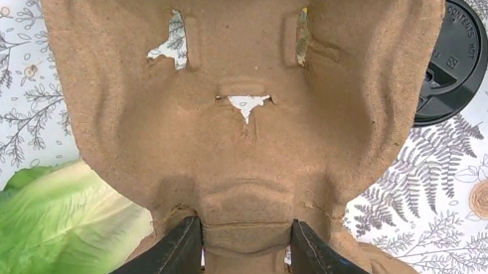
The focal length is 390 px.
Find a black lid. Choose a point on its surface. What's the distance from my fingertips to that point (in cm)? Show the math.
Where the fingertips would meet: pixel (246, 228), depth ≈ 14.9 cm
Black lid: pixel (457, 68), depth ≈ 25.0 cm
Ahead = object depth − fingertip depth = 25.0 − 14.9 = 10.1 cm
Right of the fingertips ≈ 13.6 cm
Down from the fingertips ≈ -9.1 cm
Distance = √(ahead² + right² + down²) = √(10.1² + 13.6² + (-9.1)²) = 19.2 cm
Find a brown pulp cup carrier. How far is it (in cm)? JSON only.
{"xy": [156, 127], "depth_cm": 14.4}
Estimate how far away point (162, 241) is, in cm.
11.6
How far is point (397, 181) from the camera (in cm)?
38.1
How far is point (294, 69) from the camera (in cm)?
15.1
